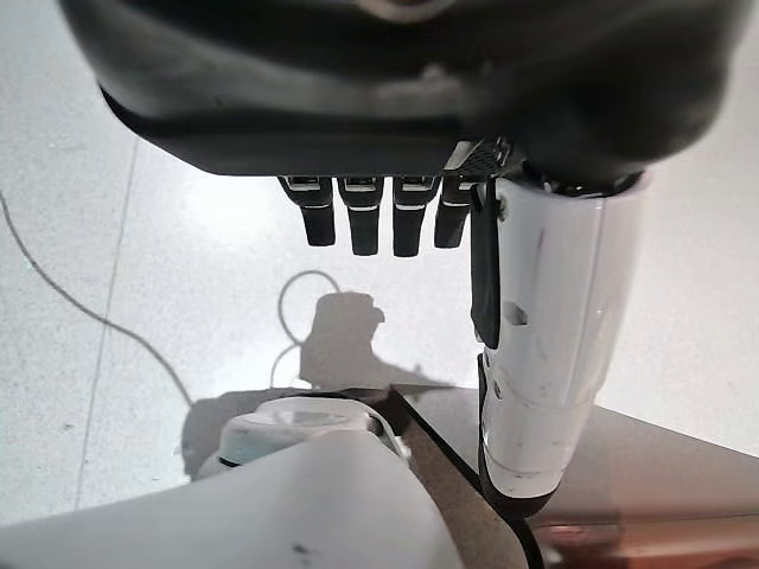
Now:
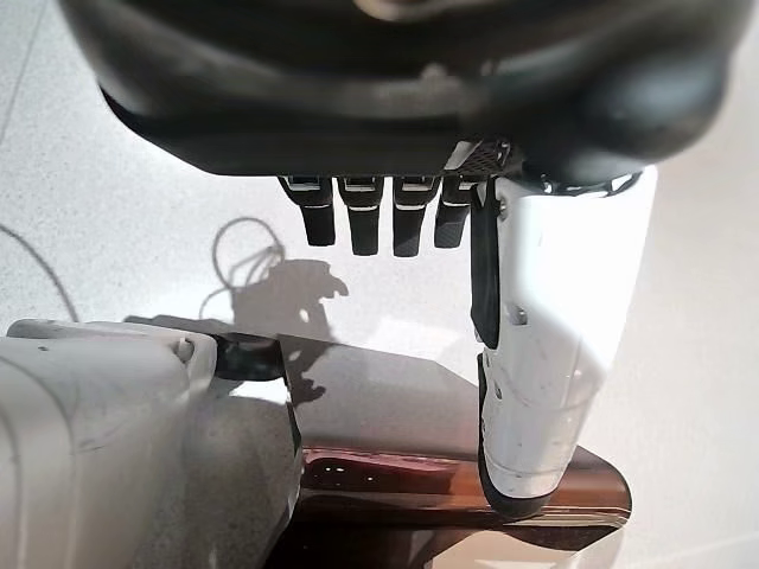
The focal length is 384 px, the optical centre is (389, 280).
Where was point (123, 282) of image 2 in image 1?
[242, 351]
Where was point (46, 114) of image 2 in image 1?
[157, 206]
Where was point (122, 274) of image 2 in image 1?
[240, 343]
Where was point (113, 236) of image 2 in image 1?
[227, 308]
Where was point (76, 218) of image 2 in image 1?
[193, 297]
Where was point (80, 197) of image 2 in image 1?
[194, 276]
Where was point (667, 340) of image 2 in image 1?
out of view
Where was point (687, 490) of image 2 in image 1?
out of view
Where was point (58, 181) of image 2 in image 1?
[174, 265]
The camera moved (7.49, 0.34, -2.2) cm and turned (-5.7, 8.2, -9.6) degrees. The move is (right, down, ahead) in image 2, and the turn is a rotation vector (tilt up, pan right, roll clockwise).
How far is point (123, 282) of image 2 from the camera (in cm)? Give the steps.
Match in image 1: (242, 351)
Lens distortion: small
Without the rotation = (242, 351) rotated by (5.7, -8.2, 9.6) degrees = (170, 284)
Shift in x = 170 - 123 = 47 px
Pixels from centre = 170 - 389 = -219 px
Depth = (focal length * move right - pixels from centre * move ahead) / shift = (384 * 7.49 - (-219) * (-2.2)) / 47 = (2876.16 - 481.8) / 47 = 2394.36 / 47 = 50.9 cm
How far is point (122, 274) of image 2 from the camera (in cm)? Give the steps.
Match in image 1: (240, 343)
Lens distortion: small
Without the rotation = (240, 343) rotated by (5.7, -8.2, 9.6) degrees = (168, 275)
Shift in x = 168 - 122 = 46 px
Pixels from centre = 168 - 389 = -221 px
Depth = (focal length * move right - pixels from centre * move ahead) / shift = (384 * 7.49 - (-221) * (-2.2)) / 46 = (2876.16 - 486.2) / 46 = 2389.96 / 46 = 52.0 cm
